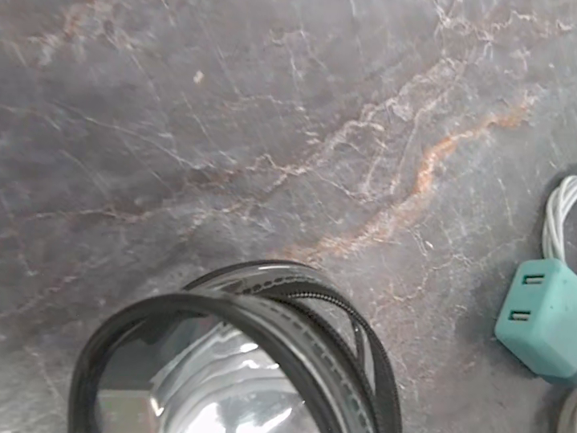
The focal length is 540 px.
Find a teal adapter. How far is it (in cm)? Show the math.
Position in the image: (554, 320)
Endpoints: (535, 373), (575, 273)
Size in the image = √((575 − 535)² + (373 − 273)²) = 108 px
True size ≈ 4.6 cm
Distance = focal length × true size ÷ size in the image = 540 × 4.6 ÷ 108 = 23.0 cm
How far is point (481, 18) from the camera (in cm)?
25.1
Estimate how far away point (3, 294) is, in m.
0.149
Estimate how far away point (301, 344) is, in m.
0.102
